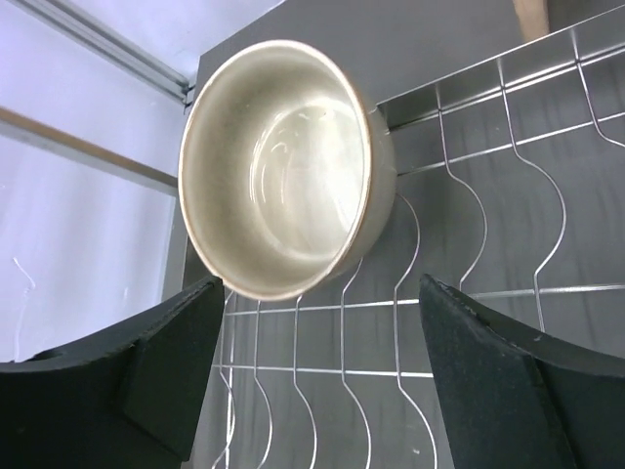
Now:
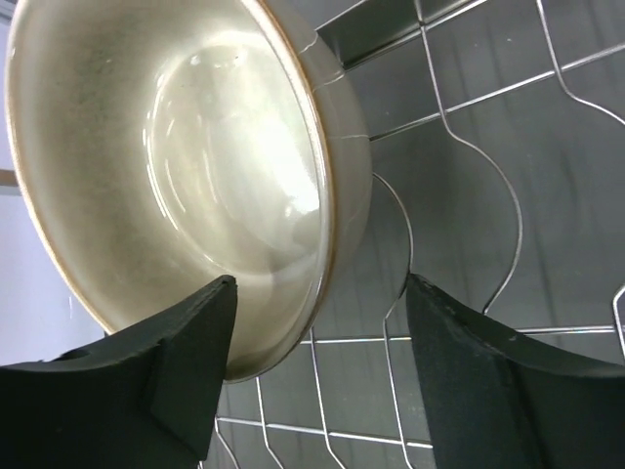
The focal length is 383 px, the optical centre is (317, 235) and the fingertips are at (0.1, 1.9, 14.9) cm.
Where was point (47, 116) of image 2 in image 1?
[206, 130]
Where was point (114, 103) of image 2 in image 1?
[242, 131]
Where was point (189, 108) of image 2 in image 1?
[286, 142]
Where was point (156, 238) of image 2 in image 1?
[245, 221]
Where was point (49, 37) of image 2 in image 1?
[225, 87]
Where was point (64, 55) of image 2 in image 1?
[228, 98]
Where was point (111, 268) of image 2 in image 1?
[215, 232]
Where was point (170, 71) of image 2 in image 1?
[279, 118]
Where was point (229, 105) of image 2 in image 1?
[312, 143]
